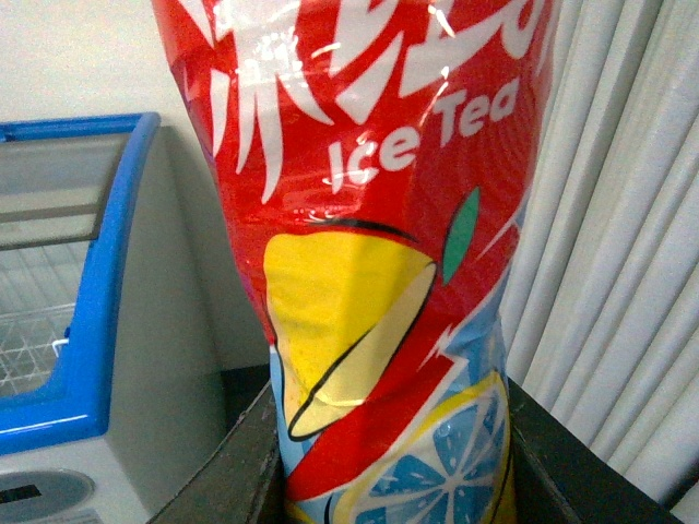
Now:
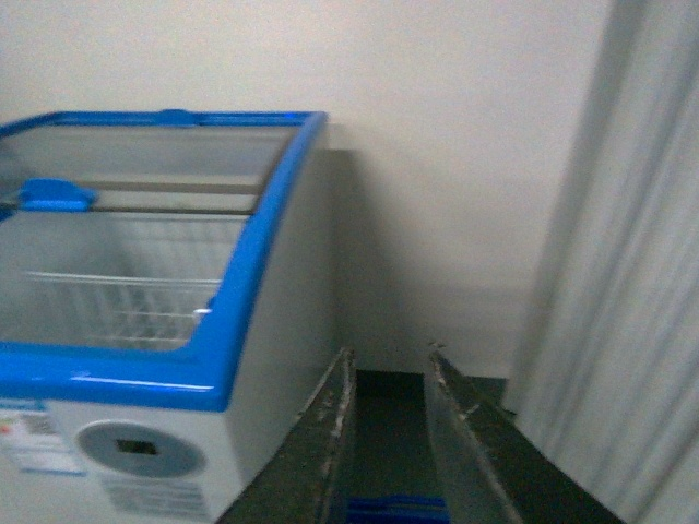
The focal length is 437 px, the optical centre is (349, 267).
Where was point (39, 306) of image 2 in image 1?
out of view
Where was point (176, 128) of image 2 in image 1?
out of view
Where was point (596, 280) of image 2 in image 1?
hidden
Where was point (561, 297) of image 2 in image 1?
hidden
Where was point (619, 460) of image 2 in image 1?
hidden
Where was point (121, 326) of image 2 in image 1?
out of view
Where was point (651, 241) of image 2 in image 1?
hidden
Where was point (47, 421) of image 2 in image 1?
out of view
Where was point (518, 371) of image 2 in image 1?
hidden
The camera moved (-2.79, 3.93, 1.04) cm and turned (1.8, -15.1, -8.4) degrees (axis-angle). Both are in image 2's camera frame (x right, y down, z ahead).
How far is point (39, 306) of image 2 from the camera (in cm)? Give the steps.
Same point in image 1: out of view, so can't triangulate
Depth by eye ≈ 69.6 cm
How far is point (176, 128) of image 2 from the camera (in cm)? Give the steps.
Same point in image 1: out of view, so can't triangulate
Depth by eye ≈ 74.9 cm
